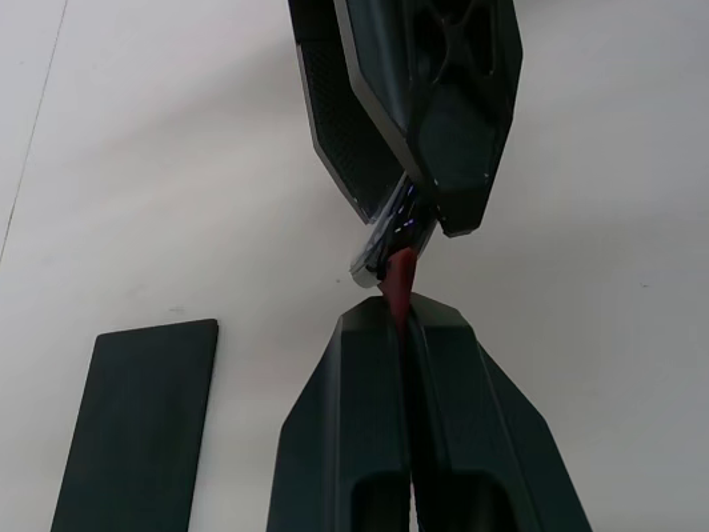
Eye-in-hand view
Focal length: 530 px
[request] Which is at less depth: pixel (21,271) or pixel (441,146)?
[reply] Pixel (441,146).
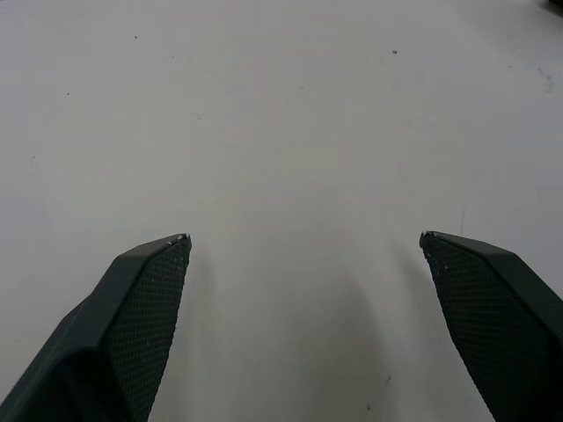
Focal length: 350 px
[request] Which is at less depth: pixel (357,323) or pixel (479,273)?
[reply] Pixel (479,273).
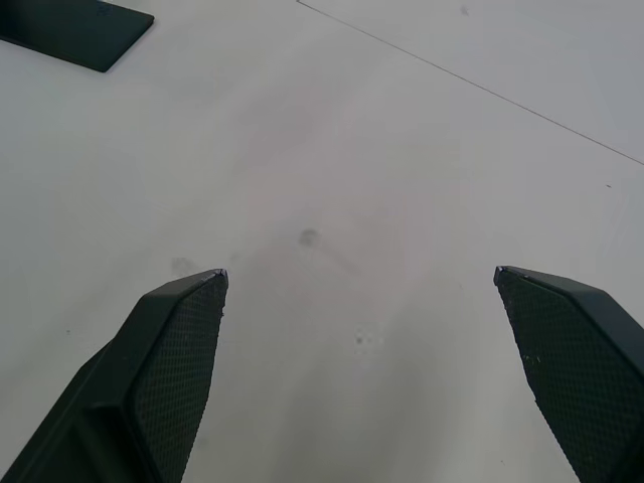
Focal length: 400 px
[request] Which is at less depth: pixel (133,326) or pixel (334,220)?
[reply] Pixel (133,326).
